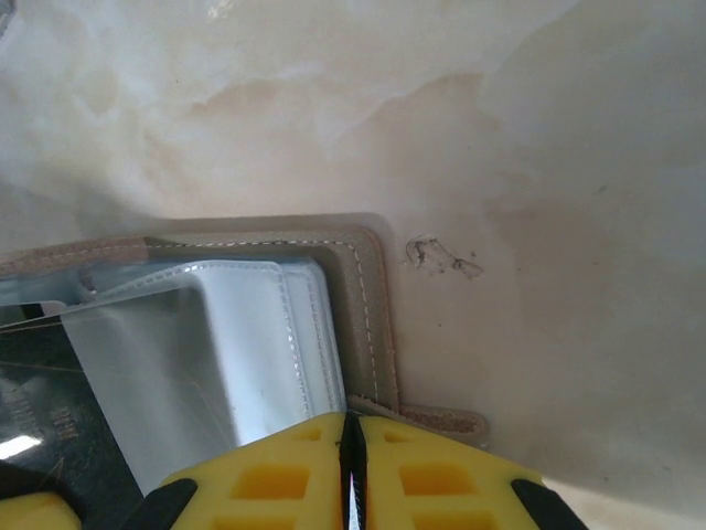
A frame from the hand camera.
Compared with the dark VIP card near (57, 442), does the small scuff near (427, 253) have more room between it and the photo's top edge? No
Would shifting the small scuff near (427, 253) to the left, in the camera's view, reduce its clearance from the dark VIP card near (57, 442)? Yes
In a horizontally flipped copy of this photo, which side of the dark VIP card near (57, 442) would the small scuff near (427, 253) be on: right or left? Left
Which of the dark VIP card near (57, 442) or the small scuff near (427, 253) leaves more empty space between itself and the bottom of the image? The small scuff
